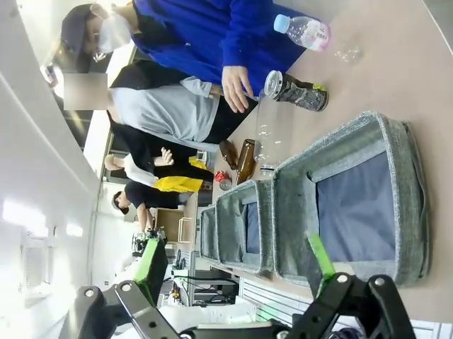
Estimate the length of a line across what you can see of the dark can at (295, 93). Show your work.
Physical size ≈ 4.7 cm
Edges: (292, 103), (300, 81)
Size in the image = sqrt((300 - 292)^2 + (103 - 81)^2) = 23 px
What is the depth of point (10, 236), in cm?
177.3
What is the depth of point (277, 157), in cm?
70.1
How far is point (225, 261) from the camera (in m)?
0.771
